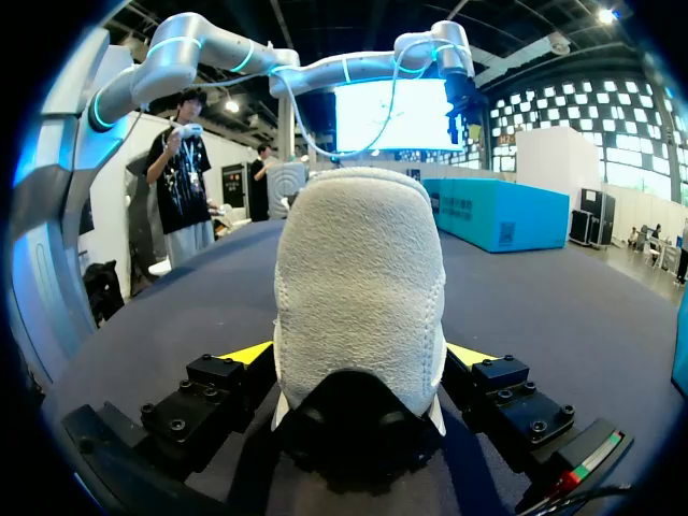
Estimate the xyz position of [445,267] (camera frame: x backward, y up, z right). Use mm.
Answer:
(-326, -4, 132)

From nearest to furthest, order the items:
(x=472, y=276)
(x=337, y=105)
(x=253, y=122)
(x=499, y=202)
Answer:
1. (x=472, y=276)
2. (x=499, y=202)
3. (x=337, y=105)
4. (x=253, y=122)

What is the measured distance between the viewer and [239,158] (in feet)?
14.802

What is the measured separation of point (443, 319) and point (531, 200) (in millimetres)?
367

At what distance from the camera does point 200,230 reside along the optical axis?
1139mm

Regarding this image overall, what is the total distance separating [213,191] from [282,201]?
236.6cm

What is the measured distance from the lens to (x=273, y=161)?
2.969 meters

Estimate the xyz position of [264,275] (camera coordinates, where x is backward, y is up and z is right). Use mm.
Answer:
(-317, -17, -139)

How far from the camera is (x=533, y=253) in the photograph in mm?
373

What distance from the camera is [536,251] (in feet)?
1.266

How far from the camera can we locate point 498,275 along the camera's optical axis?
0.287 metres

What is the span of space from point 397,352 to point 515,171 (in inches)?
234.05

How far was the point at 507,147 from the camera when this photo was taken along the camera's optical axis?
160.96 inches

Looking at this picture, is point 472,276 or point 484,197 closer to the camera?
point 472,276

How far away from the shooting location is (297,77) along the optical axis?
1.585 ft

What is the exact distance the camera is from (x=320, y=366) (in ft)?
0.166

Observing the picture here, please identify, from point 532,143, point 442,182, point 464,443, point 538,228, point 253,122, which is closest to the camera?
point 464,443

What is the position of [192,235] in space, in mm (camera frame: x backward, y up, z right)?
(-1076, 169, -985)

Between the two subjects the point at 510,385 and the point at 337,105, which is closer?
the point at 510,385

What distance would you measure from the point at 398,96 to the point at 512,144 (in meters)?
4.498

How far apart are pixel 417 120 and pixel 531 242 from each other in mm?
1486

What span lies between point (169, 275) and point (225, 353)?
11.93 inches
